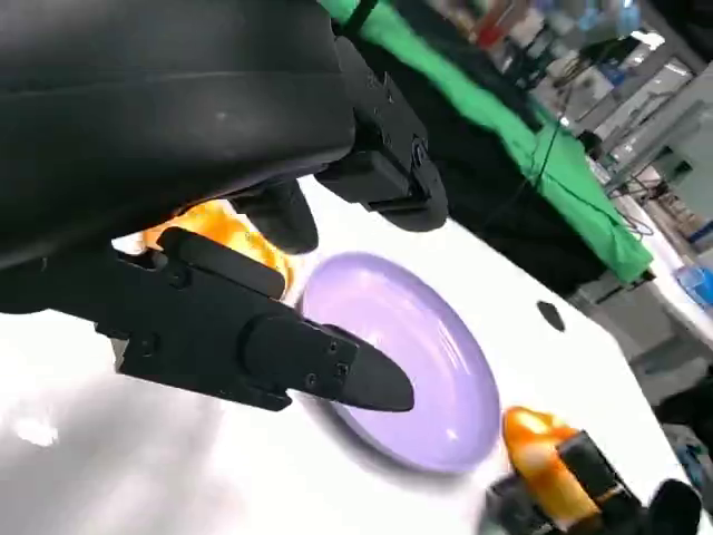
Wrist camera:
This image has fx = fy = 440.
What's the straight distance from the surface at (544, 213) over to the surface at (687, 59)?
(A) 5419 mm (B) 11768 mm
=> (A) 5419 mm
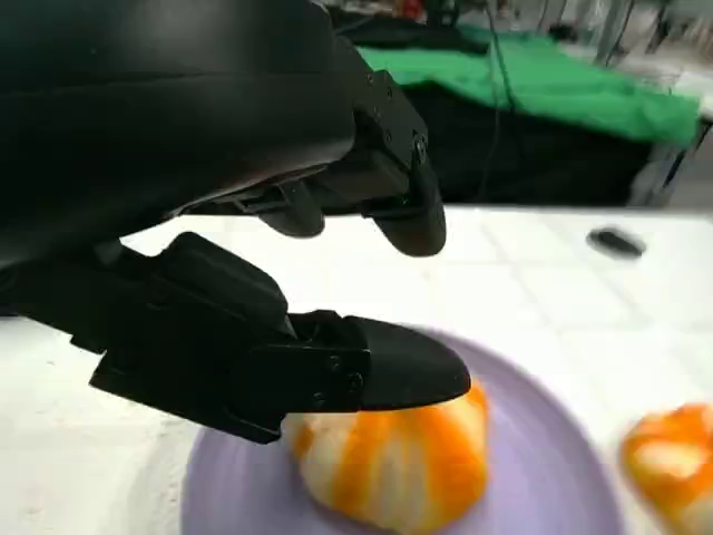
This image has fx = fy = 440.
What's the straight distance from the surface at (314, 515) over to the surface at (507, 318)?
(A) 215 mm (B) 402 mm (C) 751 mm
=> (A) 215 mm
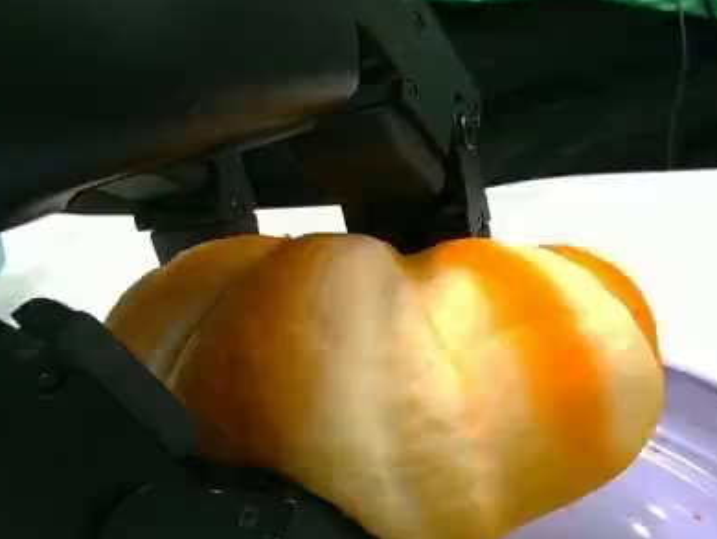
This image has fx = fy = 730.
What's the straight distance from the surface at (609, 188) over to the surface at (317, 398)?
(A) 401 mm (B) 767 mm (C) 209 mm
=> (A) 401 mm
